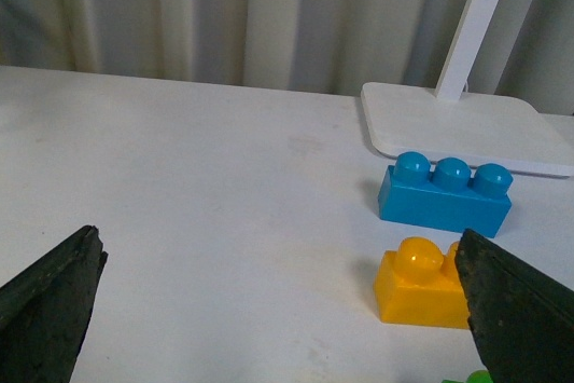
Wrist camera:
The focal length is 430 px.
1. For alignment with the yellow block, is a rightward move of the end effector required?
Yes.
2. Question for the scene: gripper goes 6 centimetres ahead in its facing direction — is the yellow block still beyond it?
Yes.
